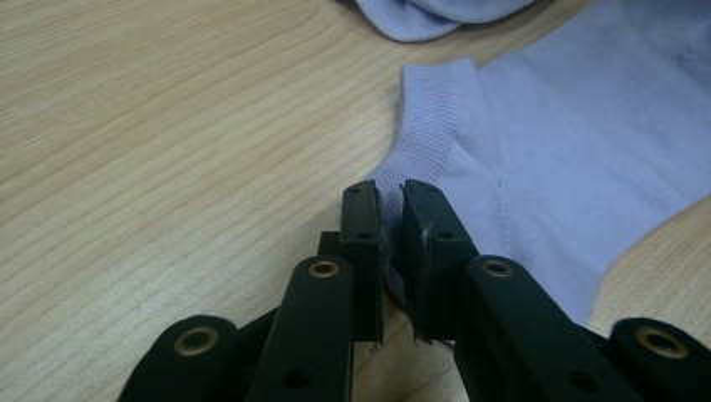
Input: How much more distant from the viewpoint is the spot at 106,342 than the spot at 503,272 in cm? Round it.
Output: Around 3 cm, I think.
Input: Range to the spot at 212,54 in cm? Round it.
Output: I'd say 15 cm.
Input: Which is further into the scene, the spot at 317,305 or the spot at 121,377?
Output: The spot at 121,377 is the more distant one.
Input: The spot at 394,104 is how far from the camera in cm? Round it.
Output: About 14 cm.
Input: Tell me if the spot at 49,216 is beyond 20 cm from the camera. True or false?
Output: false
